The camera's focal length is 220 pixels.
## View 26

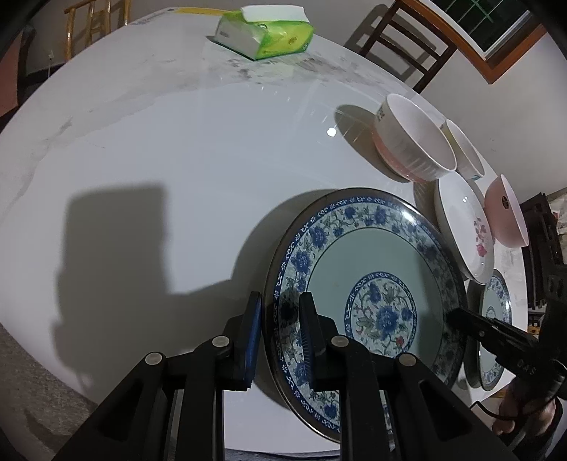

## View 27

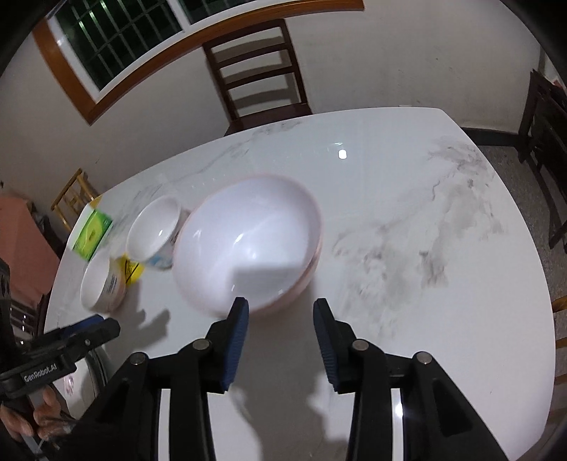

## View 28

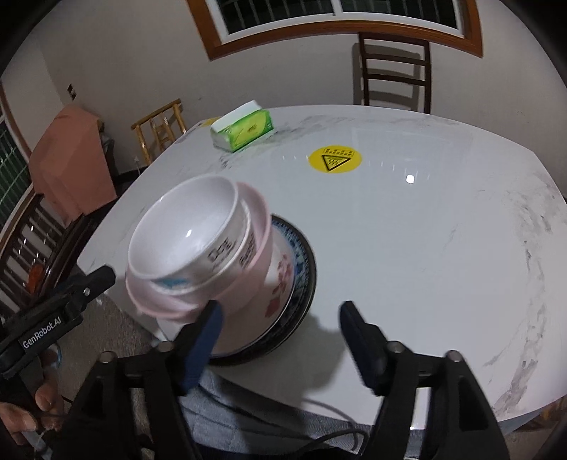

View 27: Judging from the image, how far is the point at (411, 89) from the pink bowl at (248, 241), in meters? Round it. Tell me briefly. The distance is about 1.18 m.
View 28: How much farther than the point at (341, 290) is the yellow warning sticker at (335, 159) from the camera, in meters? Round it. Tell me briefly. The gap is 0.14 m.
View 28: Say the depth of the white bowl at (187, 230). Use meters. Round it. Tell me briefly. Maybe 0.21 m.
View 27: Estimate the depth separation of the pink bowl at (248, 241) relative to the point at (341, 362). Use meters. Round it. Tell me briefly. I'd say 0.20 m.
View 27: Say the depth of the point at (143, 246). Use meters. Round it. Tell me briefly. It's 0.31 m away.
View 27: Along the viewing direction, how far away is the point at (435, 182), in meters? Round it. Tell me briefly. That's 0.25 m.
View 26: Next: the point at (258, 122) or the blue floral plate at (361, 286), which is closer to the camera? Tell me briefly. The blue floral plate at (361, 286) is nearer.
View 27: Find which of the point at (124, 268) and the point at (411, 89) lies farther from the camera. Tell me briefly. The farther one is the point at (411, 89).
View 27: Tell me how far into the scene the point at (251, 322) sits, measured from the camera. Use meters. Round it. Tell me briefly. 0.23 m, roughly.
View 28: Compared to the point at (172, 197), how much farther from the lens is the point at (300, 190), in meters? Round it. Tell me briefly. 0.13 m farther.
